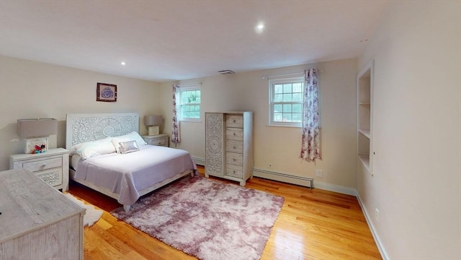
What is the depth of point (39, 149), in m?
3.14
